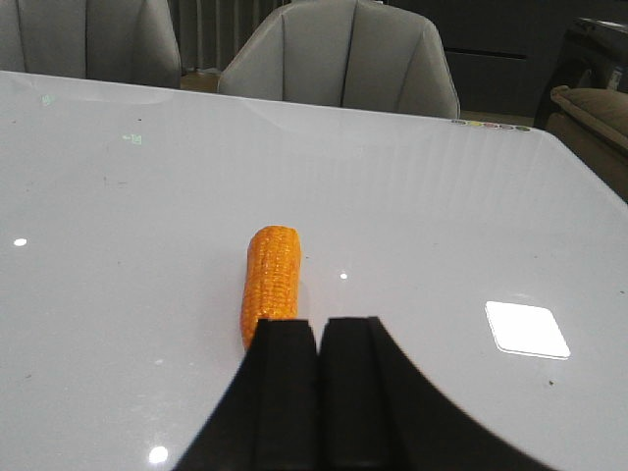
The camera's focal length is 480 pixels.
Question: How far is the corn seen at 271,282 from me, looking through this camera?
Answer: 13.4 inches

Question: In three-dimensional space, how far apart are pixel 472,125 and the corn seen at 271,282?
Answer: 24.8 inches

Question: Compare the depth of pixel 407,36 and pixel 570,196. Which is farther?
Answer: pixel 407,36

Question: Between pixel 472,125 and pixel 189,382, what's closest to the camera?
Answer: pixel 189,382

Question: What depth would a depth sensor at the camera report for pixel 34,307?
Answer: 14.1 inches

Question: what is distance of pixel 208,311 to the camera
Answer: 14.5 inches

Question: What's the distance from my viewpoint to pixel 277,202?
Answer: 21.0 inches

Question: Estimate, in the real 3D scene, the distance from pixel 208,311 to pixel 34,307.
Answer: 4.9 inches

